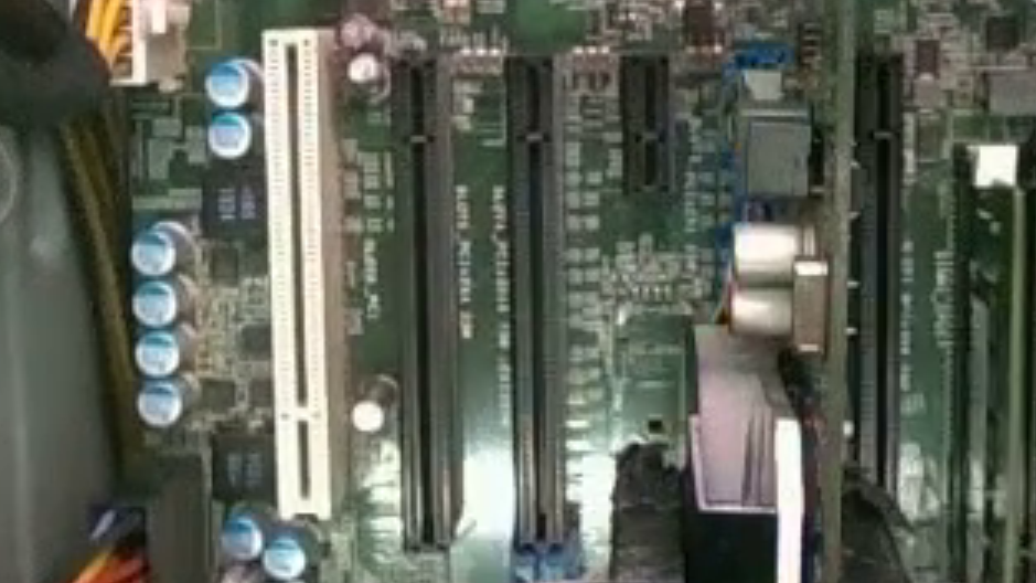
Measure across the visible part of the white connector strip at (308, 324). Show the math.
Actual size ≈ 8.4 cm
Endpoints: (299, 30), (314, 513)
Apparent size = √((314 - 299)² + (513 - 30)²) = 483 px
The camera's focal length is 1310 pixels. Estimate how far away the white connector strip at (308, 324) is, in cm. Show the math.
Depth = focal length · actual size / apparent size = 1310 · 8.4 / 483 = 22.8 cm
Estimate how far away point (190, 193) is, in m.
0.236
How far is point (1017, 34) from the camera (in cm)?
23.8
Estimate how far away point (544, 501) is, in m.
0.241
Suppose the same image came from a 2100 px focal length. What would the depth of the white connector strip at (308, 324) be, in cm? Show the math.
Depth = focal length · actual size / apparent size = 2100 · 8.4 / 483 = 36.5 cm
